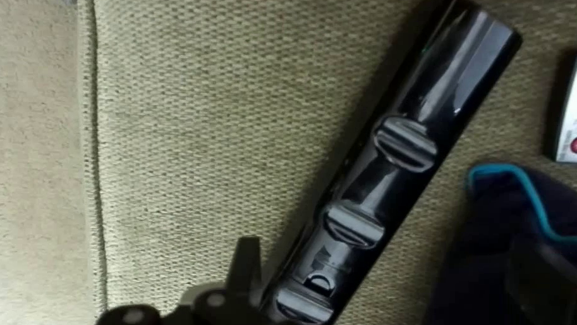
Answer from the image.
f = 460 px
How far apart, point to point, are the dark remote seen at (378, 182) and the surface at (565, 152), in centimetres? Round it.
9 centimeters
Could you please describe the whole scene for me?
A long, glossy black object with ridged raised parts lies diagonally on a woven beige-green fabric surface. A dark navy cloth item with bright blue trim is at the lower right, and part of a pale object shows at the right edge. Dark gripper parts are visible along the bottom, and a lighter beige surface is on the left.
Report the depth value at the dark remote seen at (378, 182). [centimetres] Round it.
21 centimeters
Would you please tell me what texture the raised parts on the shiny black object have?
Ridged, with parallel grooves
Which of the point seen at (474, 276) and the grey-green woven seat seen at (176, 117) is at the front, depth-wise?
the point seen at (474, 276)
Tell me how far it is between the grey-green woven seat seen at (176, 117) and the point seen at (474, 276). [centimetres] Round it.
16 centimeters
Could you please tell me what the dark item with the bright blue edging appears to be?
It appears to be a navy fabric item, though I can't tell exactly what kind.
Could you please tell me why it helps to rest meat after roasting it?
Resting lets the juices settle so that less runs out when the meat is carved.
